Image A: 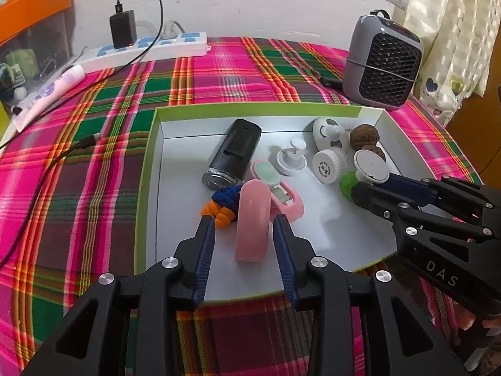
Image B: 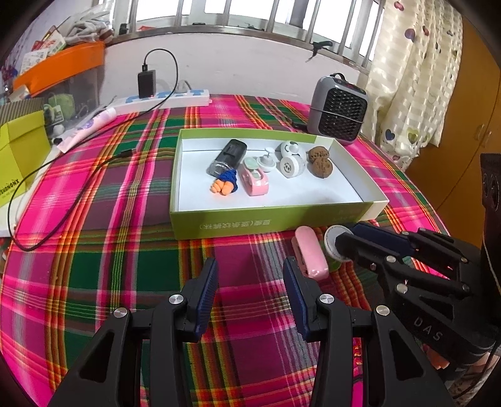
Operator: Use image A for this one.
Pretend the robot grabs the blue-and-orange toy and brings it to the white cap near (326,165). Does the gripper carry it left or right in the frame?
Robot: Right
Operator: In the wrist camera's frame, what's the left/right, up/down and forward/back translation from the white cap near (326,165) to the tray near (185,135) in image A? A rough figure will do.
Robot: Left 12 cm; up 3 cm; forward 3 cm
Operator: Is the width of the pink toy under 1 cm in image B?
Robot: Nope
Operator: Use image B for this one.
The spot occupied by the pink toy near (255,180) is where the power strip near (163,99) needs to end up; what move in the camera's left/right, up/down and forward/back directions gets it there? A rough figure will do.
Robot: Right 20 cm; down 22 cm; back 15 cm
